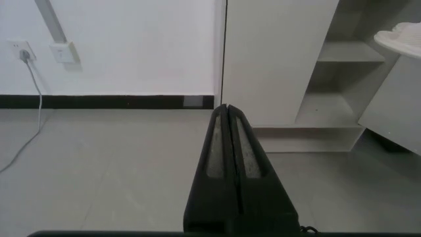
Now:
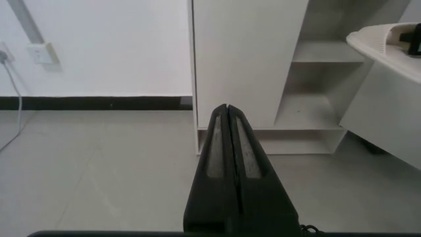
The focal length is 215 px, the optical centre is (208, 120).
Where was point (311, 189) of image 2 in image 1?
[330, 186]
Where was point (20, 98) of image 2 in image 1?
[41, 97]
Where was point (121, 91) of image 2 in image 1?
[139, 90]
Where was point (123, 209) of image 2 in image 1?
[147, 205]
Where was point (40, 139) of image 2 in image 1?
[60, 137]
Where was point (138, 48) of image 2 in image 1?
[158, 47]
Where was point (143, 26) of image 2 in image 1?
[165, 25]
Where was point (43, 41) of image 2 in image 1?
[65, 40]
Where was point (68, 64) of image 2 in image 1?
[88, 63]
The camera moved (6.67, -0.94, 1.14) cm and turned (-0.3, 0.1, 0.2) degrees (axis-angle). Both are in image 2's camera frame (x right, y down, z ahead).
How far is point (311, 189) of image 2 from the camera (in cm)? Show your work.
In image 1: (330, 186)
Lens distortion: small
Without the rotation = (330, 186) rotated by (0.3, -0.1, -0.2) degrees = (330, 184)
Shift in x = 330 − 311 = 19 px
Pixels from centre = 330 − 208 = 122 px
Depth = (focal length × move right − pixels from centre × move ahead) ÷ shift = (215 × 6.67 − 122 × 1.14) ÷ 19 = (1434.05 − 139.08) ÷ 19 = 1294.97 ÷ 19 = 68.2 cm
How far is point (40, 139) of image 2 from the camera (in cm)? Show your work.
In image 1: (60, 137)
Lens distortion: small
Without the rotation = (60, 137) rotated by (0.3, -0.1, -0.2) degrees = (60, 136)
Shift in x = 60 − 40 = 20 px
Pixels from centre = 60 − 208 = -148 px
Depth = (focal length × move right − pixels from centre × move ahead) ÷ shift = (215 × 6.67 − (-148) × 1.14) ÷ 20 = (1434.05 − (-168.72)) ÷ 20 = 1602.77 ÷ 20 = 80.1 cm
